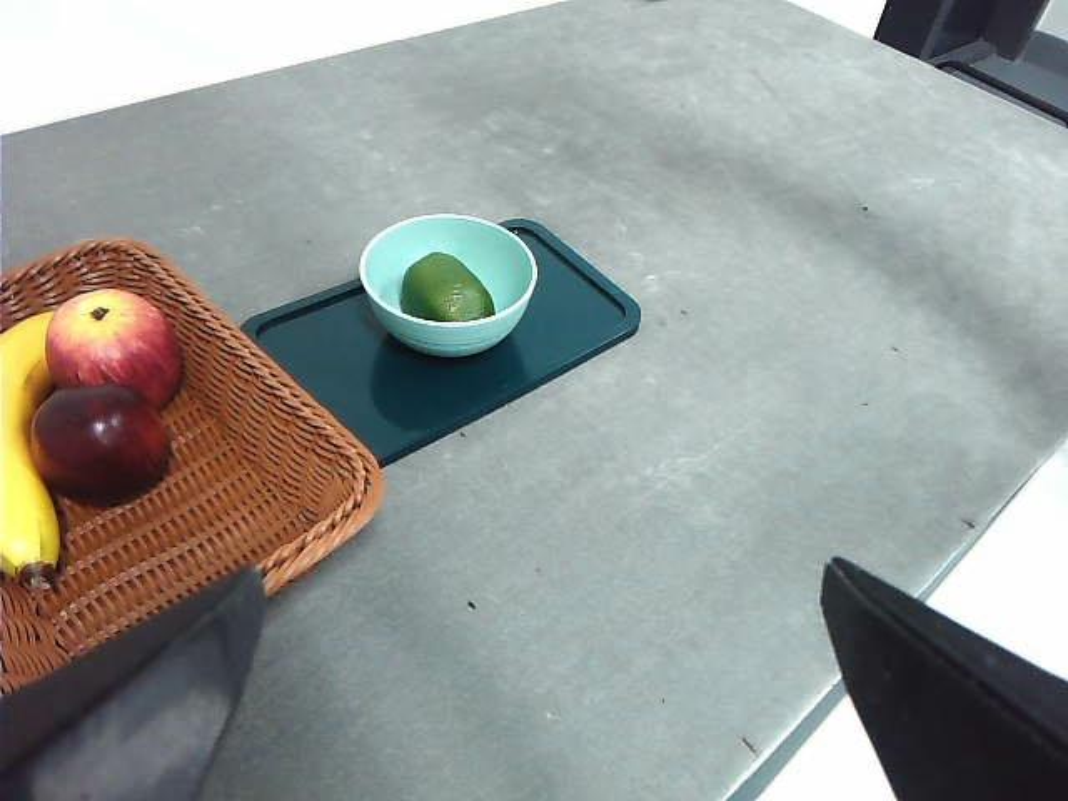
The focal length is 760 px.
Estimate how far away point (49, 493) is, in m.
0.43
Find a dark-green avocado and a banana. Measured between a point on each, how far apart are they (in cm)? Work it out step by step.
Dark-green avocado: pixel (444, 289), depth ≈ 52.9 cm
Banana: pixel (20, 483), depth ≈ 39.2 cm
Offset in the image plane ≈ 23.3 cm
Depth offset = 52.9 − 39.2 = 13.7 cm
Total distance = √(offset in the image plane² + depth offset²) = √(23.3² + 13.7²) = 27.0 cm
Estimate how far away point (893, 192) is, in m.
0.75
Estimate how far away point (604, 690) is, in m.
0.39
